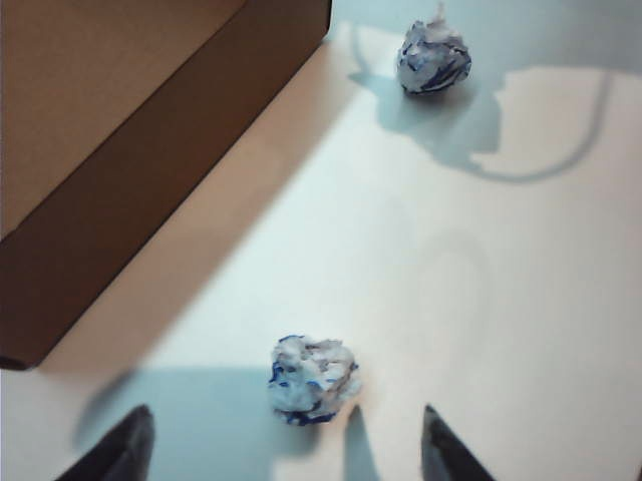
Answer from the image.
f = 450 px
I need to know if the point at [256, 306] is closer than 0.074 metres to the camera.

no

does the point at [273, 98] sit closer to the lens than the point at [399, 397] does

no

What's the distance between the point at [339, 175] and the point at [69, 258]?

0.112 metres

